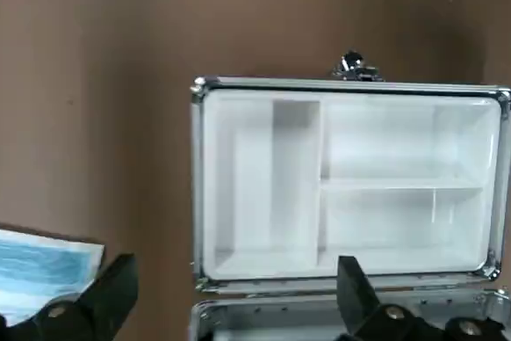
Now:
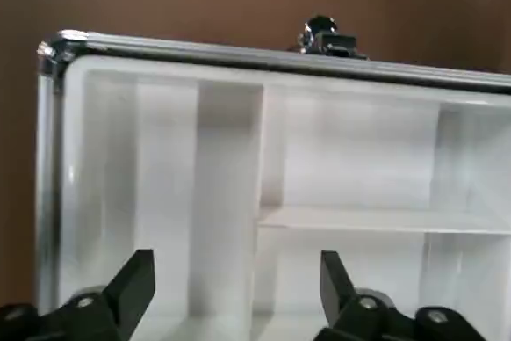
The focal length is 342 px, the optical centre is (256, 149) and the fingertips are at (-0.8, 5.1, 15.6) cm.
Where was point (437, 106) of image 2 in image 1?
[432, 107]
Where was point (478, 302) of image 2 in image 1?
[463, 235]
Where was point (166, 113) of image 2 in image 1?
[254, 119]
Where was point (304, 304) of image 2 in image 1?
[345, 242]
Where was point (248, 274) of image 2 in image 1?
[311, 224]
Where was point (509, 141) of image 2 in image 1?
[480, 127]
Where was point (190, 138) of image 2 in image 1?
[270, 135]
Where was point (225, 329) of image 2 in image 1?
[295, 258]
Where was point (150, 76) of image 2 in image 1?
[251, 99]
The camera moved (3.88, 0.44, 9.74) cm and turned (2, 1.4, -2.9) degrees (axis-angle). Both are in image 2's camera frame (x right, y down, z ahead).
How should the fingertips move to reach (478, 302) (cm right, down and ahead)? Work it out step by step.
Same point in image 1: (463, 235)
Lens distortion: small
Without the rotation = (463, 235) rotated by (-2, -1.4, 2.9) degrees = (449, 257)
Disparity in y = 257 - 302 = -45 px
Pixels from centre = 257 - 149 = 108 px
Depth = (focal length × move down - pixels from centre × move ahead) / disparity = (342 × 0.44 - 108 × 9.74) / (-45) = (150.48 - 1051.92) / (-45) = -901.44 / (-45) = 20.0 cm
Right of the camera ≈ 13.2 cm
Down from the camera ≈ 9.1 cm
From the fingertips = (right, down, depth) - fingertips = (13.2, 9.1, 20.0) - (-0.8, 5.1, 15.6) = (14.0, 4.0, 4.4) cm
Between the fingers? no
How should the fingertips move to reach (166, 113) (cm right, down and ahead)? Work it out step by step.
Same point in image 1: (254, 119)
Lens distortion: small
Without the rotation = (254, 119) rotated by (-2, -1.4, 2.9) degrees = (247, 131)
Disparity in x = 247 - 166 = 81 px
Pixels from centre = 247 - 256 = -9 px
Depth = (focal length × move right - pixels from centre × move ahead) / disparity = (342 × 3.88 - (-9) × 9.74) / 81 = (1326.96 - (-87.66)) / 81 = 1414.62 / 81 = 17.5 cm
Right of the camera = (x - centre x) × depth / focal length = (166 - 256) × 17.5 / 342 = -4.6 cm
Down from the camera = (y - centre y) × depth / focal length = (113 - 149) × 17.5 / 342 = -1.8 cm
From the fingertips = (right, down, depth) - fingertips = (-4.6, -1.8, 17.5) - (-0.8, 5.1, 15.6) = (-3.8, -6.9, 1.9) cm
Between the fingers? no
